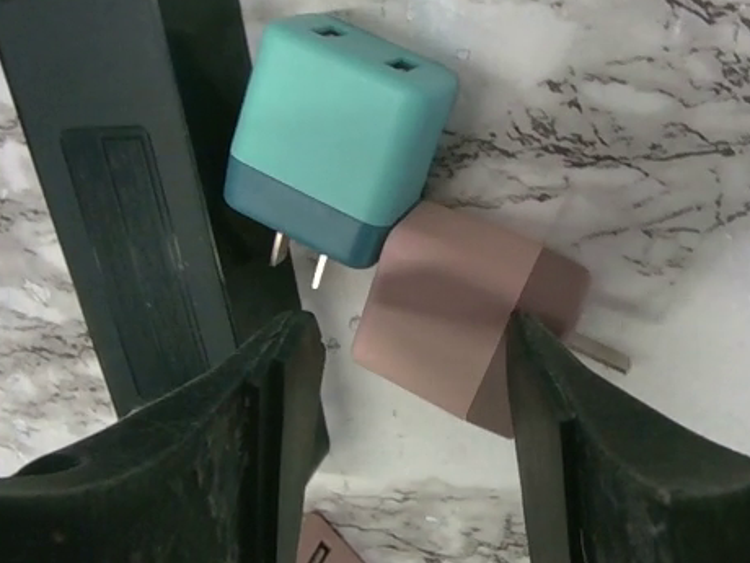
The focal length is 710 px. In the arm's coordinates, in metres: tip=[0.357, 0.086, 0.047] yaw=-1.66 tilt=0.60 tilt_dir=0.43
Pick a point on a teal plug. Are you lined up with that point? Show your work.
Teal plug: at (348, 98)
Spot straight below the gripper: (429, 304)
Gap right in the picture ≈ -0.016 m
Gap up in the picture ≈ 0.046 m
Picture right, in the arm's axes = (cos(yaw), sin(yaw)) = (cos(-1.66), sin(-1.66)) = (-0.089, -0.996)
Picture up, in the arm's axes = (-sin(yaw), cos(yaw)) = (0.996, -0.089)
Move = gap right × picture right + gap up × picture up = -0.016 × (-0.089, -0.996) + 0.046 × (0.996, -0.089) = (0.047, 0.012) m
New position = tip + move = (0.357, 0.086) + (0.047, 0.012) = (0.404, 0.098) m
Length of the move = √(0.047² + 0.012²) = 0.049 m
Lined up (within 0.02 m)? 0.049 ≥ 0.02, so no
